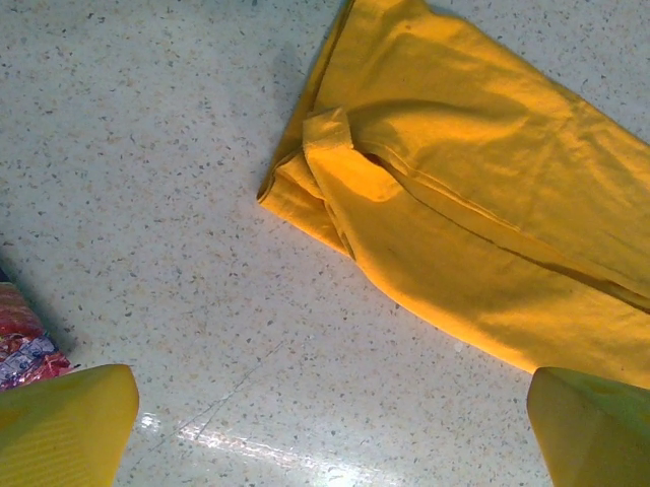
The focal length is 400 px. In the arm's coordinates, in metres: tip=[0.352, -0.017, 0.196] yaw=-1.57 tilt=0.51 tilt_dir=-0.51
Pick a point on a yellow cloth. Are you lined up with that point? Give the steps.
Yellow cloth: pixel (483, 195)
Spot straight below the gripper: (260, 284)
Offset right in the picture ≈ 0.170 m
Offset up in the picture ≈ 0.064 m
Picture right, in the arm's axes = (cos(yaw), sin(yaw)) = (cos(-1.57), sin(-1.57)) = (0.001, -1.000)
Picture up, in the arm's axes = (-sin(yaw), cos(yaw)) = (1.000, 0.001)
Move = offset right × picture right + offset up × picture up = 0.170 × (0.001, -1.000) + 0.064 × (1.000, 0.001) = (0.064, -0.170) m
Target = tip + move = (0.352, -0.017) + (0.064, -0.170) = (0.416, -0.187) m
Distance to move = √(0.064² + (-0.170)²) = 0.182 m
Lined up (within 0.02 m)? 0.182 ≥ 0.02, so no
